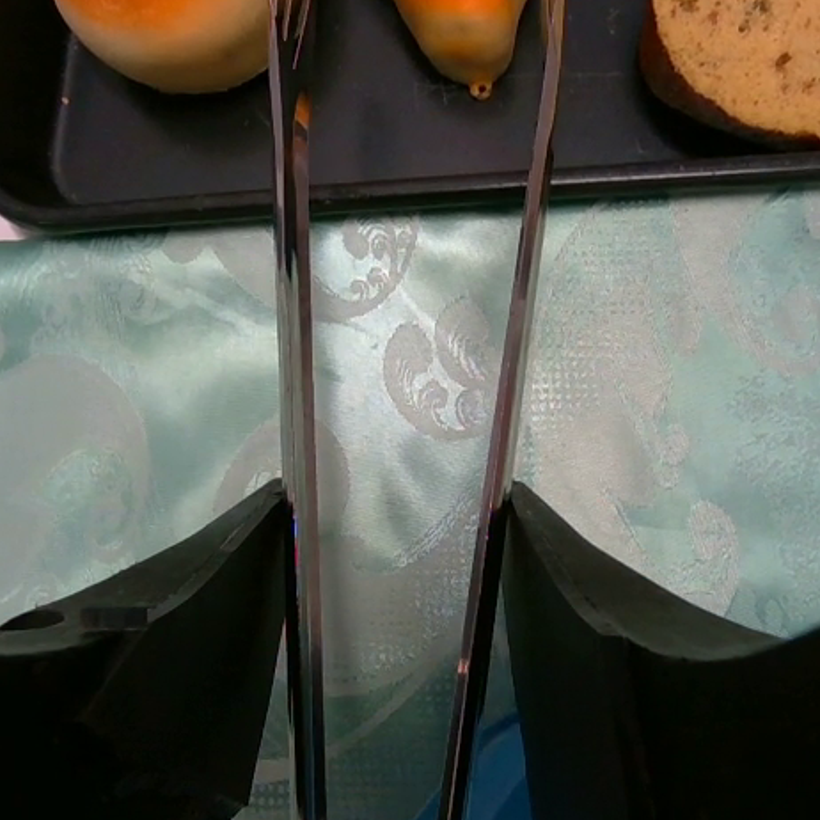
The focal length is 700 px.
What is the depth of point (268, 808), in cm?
16.4
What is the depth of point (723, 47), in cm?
16.9
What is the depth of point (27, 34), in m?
0.214
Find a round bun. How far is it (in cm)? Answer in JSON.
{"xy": [180, 38], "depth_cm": 18.9}
